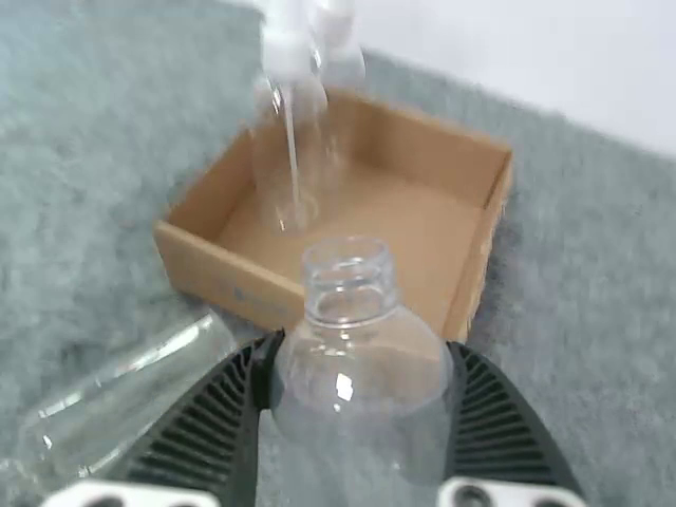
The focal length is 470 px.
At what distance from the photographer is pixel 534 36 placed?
39.1 centimetres

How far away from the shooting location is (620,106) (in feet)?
1.309

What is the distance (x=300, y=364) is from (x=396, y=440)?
2.7 cm

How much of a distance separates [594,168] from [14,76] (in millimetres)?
473

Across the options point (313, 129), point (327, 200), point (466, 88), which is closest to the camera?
point (313, 129)

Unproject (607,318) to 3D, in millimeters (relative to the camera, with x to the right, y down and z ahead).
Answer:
(162, 39, 299)

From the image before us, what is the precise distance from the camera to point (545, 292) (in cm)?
30.5

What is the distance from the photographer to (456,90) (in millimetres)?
433

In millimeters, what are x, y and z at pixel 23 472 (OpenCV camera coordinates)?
(-147, 98, 214)

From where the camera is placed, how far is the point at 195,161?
13.52 inches

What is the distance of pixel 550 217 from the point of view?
0.346 m

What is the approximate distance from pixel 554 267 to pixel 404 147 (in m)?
0.130

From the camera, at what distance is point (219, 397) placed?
0.331ft

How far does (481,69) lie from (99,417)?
1.297ft

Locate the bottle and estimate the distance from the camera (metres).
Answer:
(354, 360), 0.107 metres

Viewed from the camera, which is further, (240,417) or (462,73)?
(462,73)

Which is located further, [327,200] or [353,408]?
[327,200]

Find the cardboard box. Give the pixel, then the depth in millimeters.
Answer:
(217, 265), 235 millimeters

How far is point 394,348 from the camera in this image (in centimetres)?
10.9
